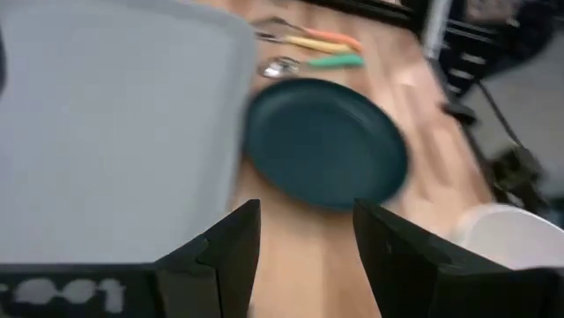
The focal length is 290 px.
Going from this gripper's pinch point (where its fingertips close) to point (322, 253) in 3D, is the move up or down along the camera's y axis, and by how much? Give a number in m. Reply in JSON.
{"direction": "down", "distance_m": 0.065}

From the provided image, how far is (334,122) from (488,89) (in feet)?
8.51

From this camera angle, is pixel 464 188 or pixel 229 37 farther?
pixel 229 37

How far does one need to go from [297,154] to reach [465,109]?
32.9cm

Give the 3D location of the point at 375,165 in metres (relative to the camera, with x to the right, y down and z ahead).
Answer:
(0.108, 0.004, 0.336)

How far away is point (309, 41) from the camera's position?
49.1 cm

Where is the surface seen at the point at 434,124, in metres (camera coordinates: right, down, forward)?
(0.230, -0.057, 0.434)

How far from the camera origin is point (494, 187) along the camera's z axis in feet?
1.19

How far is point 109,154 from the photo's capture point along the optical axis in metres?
0.28

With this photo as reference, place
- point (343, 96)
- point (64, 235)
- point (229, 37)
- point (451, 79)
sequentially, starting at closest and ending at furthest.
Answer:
1. point (64, 235)
2. point (343, 96)
3. point (229, 37)
4. point (451, 79)

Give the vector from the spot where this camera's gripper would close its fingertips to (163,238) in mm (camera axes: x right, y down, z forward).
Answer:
(-111, 44, 129)

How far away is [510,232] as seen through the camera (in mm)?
256

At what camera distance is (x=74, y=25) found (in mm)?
388

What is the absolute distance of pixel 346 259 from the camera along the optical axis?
0.874ft

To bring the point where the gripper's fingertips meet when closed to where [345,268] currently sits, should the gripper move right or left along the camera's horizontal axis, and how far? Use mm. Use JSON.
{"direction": "right", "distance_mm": 46}

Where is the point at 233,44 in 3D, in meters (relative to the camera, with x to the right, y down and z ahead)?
(-0.079, -0.182, 0.440)

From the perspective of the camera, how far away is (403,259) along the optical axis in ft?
0.23

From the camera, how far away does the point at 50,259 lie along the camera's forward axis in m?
0.21

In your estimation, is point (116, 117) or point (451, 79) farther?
point (451, 79)

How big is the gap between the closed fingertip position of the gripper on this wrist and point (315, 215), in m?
0.18

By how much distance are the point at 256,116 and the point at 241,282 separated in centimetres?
26.9

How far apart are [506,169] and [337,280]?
0.27 metres

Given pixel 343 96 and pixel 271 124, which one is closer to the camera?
pixel 271 124

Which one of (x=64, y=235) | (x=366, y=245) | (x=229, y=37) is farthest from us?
(x=229, y=37)

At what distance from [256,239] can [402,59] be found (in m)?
0.56

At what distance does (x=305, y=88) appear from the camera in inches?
14.68

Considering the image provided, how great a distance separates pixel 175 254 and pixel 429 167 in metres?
0.37
